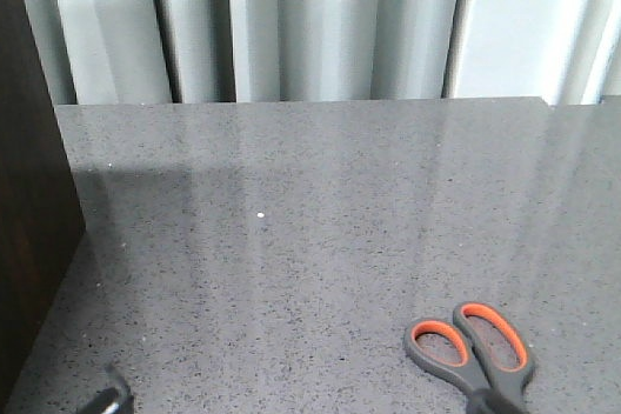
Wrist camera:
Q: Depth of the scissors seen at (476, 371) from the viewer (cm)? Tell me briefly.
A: 36.4 centimeters or so.
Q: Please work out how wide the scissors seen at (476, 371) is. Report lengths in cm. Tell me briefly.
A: Close to 8.3 centimeters.
